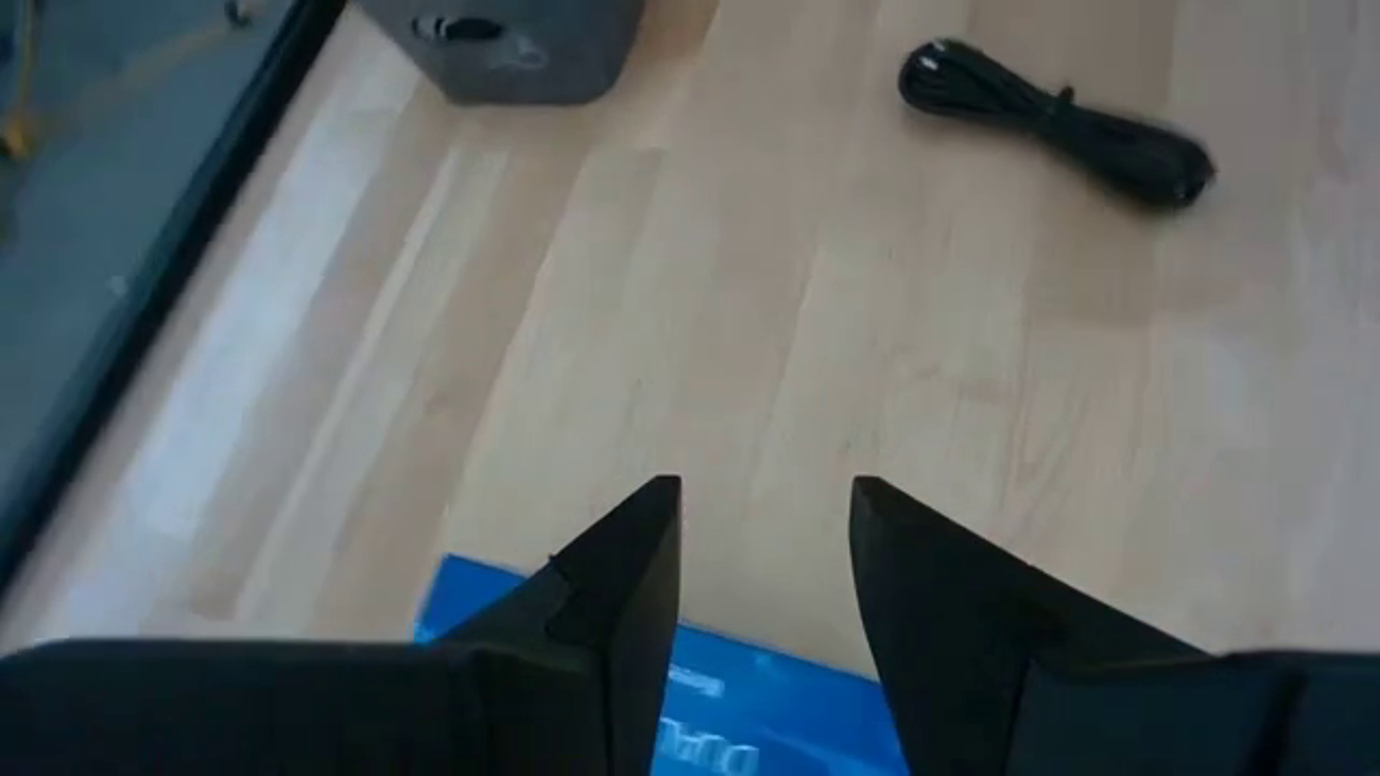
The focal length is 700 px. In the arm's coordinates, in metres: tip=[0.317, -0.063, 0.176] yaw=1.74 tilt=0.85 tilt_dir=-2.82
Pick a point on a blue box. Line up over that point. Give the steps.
Blue box: at (768, 714)
Spot straight below the gripper: (808, 665)
Error right in the picture ≈ -0.011 m
Error up in the picture ≈ -0.021 m
Picture right, in the arm's axes = (cos(yaw), sin(yaw)) = (cos(1.74), sin(1.74)) = (-0.168, 0.986)
Picture up, in the arm's axes = (-sin(yaw), cos(yaw)) = (-0.986, -0.168)
Move = error right · picture right + error up · picture up = -0.011 · (-0.168, 0.986) + (-0.021) · (-0.986, -0.168) = (0.023, -0.007) m
New position = tip + move = (0.317, -0.063) + (0.023, -0.007) = (0.340, -0.070) m
Length of the move = √(0.023² + (-0.007)²) = 0.024 m
Lined up to begin with (within 0.02 m)? 0.024 ≥ 0.02, so no
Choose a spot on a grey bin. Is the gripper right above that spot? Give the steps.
Grey bin: at (533, 52)
Spot straight below the gripper: (808, 665)
Error right in the picture ≈ -0.125 m
Error up in the picture ≈ 0.315 m
Picture right, in the arm's axes = (cos(yaw), sin(yaw)) = (cos(1.74), sin(1.74)) = (-0.168, 0.986)
Picture up, in the arm's axes = (-sin(yaw), cos(yaw)) = (-0.986, -0.168)
Move = error right · picture right + error up · picture up = -0.125 · (-0.168, 0.986) + 0.315 · (-0.986, -0.168) = (-0.290, -0.176) m
New position = tip + move = (0.317, -0.063) + (-0.290, -0.176) = (0.027, -0.239) m
Length of the move = √((-0.290)² + (-0.176)²) = 0.339 m
Lined up (within 0.02 m)? 0.339 ≥ 0.02, so no
